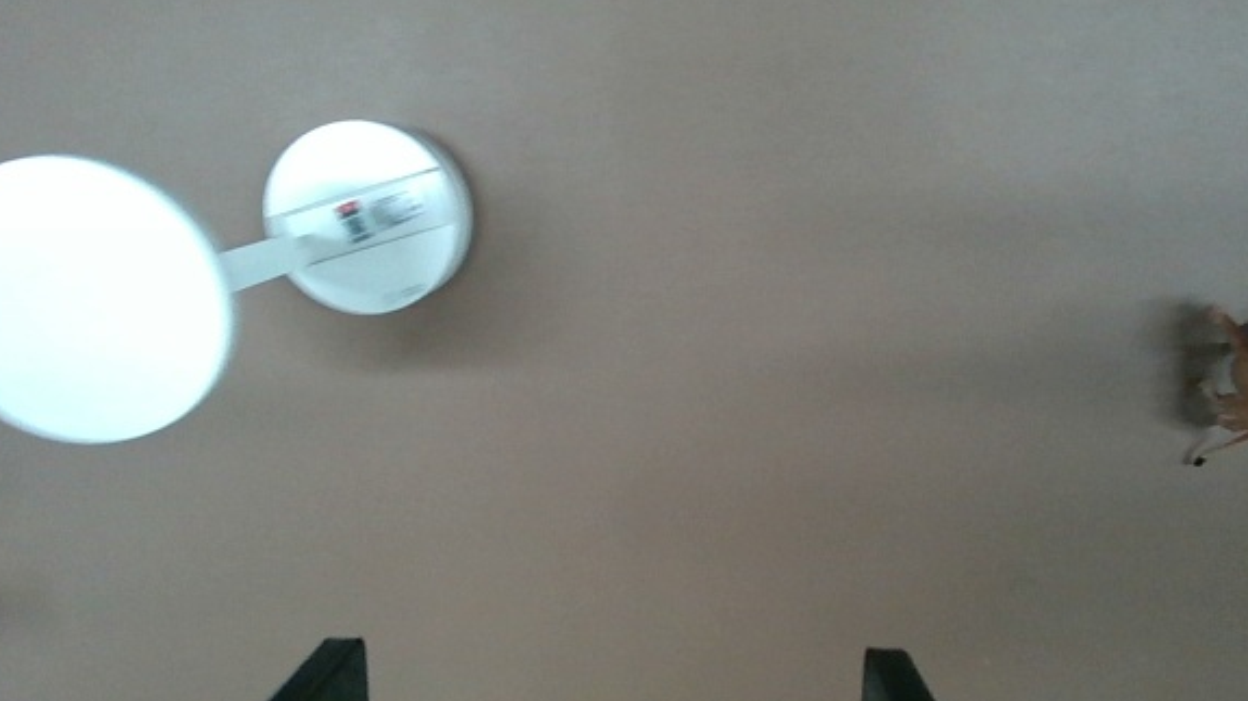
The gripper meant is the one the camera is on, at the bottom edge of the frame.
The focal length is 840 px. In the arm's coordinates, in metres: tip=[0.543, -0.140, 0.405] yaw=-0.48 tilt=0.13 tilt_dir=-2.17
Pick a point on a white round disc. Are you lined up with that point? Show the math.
White round disc: pixel (100, 302)
Spot straight below the gripper: (662, 340)
Gap right in the image ≈ -0.221 m
Gap up in the image ≈ 0.059 m
Image right, in the arm's axes = (cos(yaw), sin(yaw)) = (cos(-0.48), sin(-0.48)) = (0.887, -0.462)
Image up, in the arm's axes = (-sin(yaw), cos(yaw)) = (0.462, 0.887)
Move = gap right × image right + gap up × image up = -0.221 × (0.887, -0.462) + 0.059 × (0.462, 0.887) = (-0.169, 0.154) m
Goal = tip + move = (0.543, -0.140) + (-0.169, 0.154) = (0.374, 0.014) m
Length of the move = √((-0.169)² + 0.154²) = 0.229 m
Lined up (within 0.02 m)? 0.229 ≥ 0.02, so no
